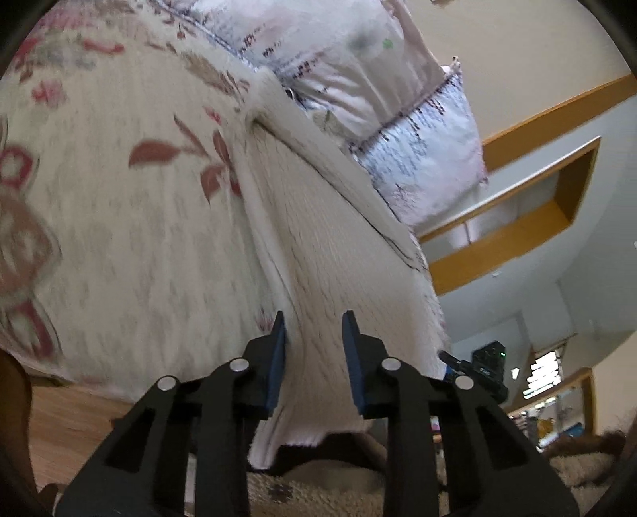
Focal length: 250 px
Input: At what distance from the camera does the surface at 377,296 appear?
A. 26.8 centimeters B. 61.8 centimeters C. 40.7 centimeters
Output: A. 26.8 centimeters
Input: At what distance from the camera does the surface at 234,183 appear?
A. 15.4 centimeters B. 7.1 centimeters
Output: A. 15.4 centimeters
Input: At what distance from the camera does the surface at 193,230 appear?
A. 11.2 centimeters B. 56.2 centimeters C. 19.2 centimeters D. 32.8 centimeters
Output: A. 11.2 centimeters
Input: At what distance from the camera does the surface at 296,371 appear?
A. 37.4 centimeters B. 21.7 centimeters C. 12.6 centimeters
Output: C. 12.6 centimeters
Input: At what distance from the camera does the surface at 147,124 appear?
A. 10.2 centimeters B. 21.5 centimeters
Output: A. 10.2 centimeters
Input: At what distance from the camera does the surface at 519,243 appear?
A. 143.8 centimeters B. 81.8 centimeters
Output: A. 143.8 centimeters
